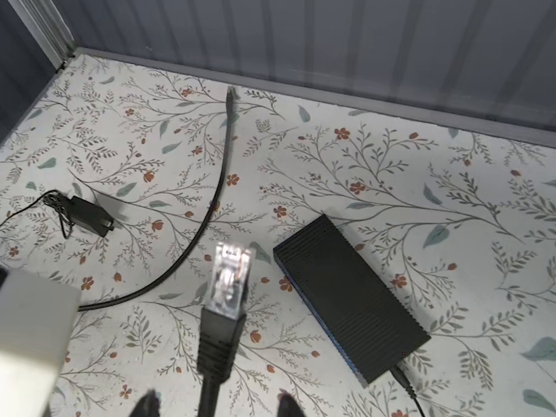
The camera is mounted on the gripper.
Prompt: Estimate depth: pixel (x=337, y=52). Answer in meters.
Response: ~0.470 m.

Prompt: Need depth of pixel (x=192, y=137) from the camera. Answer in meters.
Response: ~0.477 m.

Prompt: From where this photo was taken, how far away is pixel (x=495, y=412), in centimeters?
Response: ~31.5 cm.

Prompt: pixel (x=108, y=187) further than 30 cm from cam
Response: Yes.

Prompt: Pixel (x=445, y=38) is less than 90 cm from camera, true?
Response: Yes.

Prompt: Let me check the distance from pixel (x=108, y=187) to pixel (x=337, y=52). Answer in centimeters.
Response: ~34.4 cm.

